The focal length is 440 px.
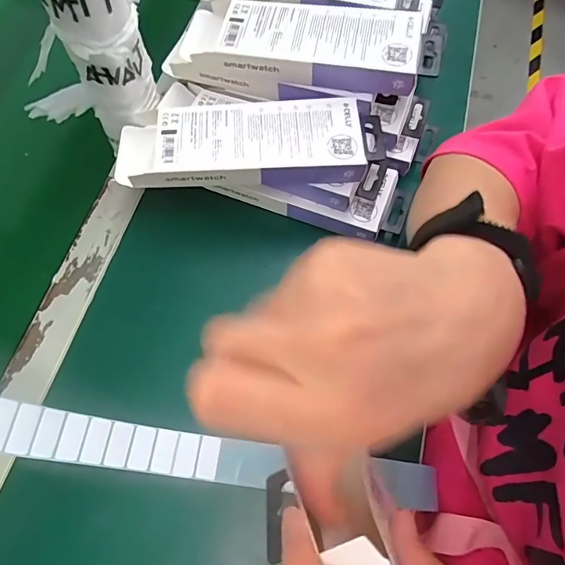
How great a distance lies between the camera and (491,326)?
155 millimetres

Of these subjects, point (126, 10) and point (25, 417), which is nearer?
point (25, 417)

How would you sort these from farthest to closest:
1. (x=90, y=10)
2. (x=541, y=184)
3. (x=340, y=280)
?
(x=90, y=10)
(x=541, y=184)
(x=340, y=280)

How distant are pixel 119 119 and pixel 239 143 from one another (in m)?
0.12

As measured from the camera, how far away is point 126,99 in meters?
0.38

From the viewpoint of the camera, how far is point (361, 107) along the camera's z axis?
38.8 centimetres

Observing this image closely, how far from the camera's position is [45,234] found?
0.77 metres

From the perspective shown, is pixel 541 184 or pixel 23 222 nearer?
pixel 541 184

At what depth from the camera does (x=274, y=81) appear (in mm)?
397

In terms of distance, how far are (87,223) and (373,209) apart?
270mm

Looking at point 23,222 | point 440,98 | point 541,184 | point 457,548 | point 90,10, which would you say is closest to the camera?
point 541,184

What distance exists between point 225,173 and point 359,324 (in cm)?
25.5

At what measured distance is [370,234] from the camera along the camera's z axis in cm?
39.7

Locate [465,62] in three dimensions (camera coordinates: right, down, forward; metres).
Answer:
(0.212, -0.254, 0.511)

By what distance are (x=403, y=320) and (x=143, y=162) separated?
0.29 m

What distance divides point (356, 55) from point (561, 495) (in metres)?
0.36

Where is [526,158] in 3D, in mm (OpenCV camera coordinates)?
(154, -78, 277)

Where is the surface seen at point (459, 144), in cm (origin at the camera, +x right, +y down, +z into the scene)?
(12.4, -9.7, 30.8)

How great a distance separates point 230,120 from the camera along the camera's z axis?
37.3 centimetres

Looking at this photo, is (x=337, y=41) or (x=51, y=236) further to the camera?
(x=51, y=236)

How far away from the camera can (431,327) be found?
144mm

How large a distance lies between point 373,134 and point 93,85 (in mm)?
243

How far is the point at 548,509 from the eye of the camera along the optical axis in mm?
303
